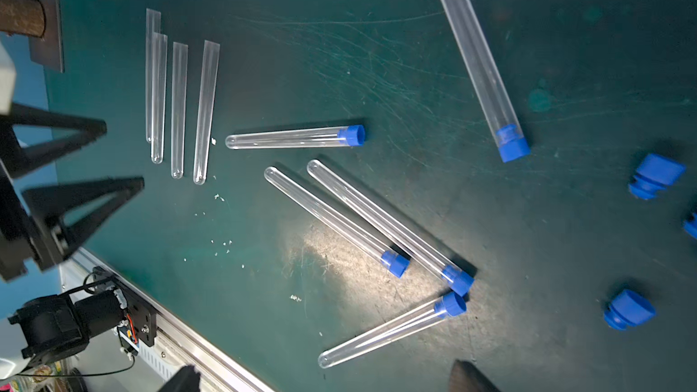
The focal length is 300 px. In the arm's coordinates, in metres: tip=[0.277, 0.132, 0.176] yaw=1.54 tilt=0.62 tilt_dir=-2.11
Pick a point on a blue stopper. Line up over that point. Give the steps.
Blue stopper: at (657, 171)
Going straight down, the gripper lands at: (436, 248)
Error right in the image ≈ 0.107 m
Error up in the image ≈ 0.058 m
Image right, in the arm's axes = (cos(yaw), sin(yaw)) = (cos(1.54), sin(1.54)) = (0.031, 1.000)
Image up, in the arm's axes = (-sin(yaw), cos(yaw)) = (-1.000, 0.031)
Move = error right × image right + error up × image up = 0.107 × (0.031, 1.000) + 0.058 × (-1.000, 0.031) = (-0.055, 0.109) m
Target = tip + move = (0.277, 0.132) + (-0.055, 0.109) = (0.222, 0.241) m
Length of the move = √((-0.055)² + 0.109²) = 0.122 m
Lined up already (within 0.02 m)? 0.122 ≥ 0.02, so no
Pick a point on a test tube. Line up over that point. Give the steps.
Test tube: at (395, 262)
Going straight down, the gripper lands at: (436, 248)
Error right in the image ≈ -0.028 m
Error up in the image ≈ -0.012 m
Image right, in the arm's axes = (cos(yaw), sin(yaw)) = (cos(1.54), sin(1.54)) = (0.031, 1.000)
Image up, in the arm's axes = (-sin(yaw), cos(yaw)) = (-1.000, 0.031)
Move = error right × image right + error up × image up = -0.028 × (0.031, 1.000) + (-0.012) × (-1.000, 0.031) = (0.011, -0.028) m
Target = tip + move = (0.277, 0.132) + (0.011, -0.028) = (0.288, 0.104) m
Length of the move = √(0.011² + (-0.028)²) = 0.030 m
Lined up already (within 0.02 m)? 0.030 ≥ 0.02, so no
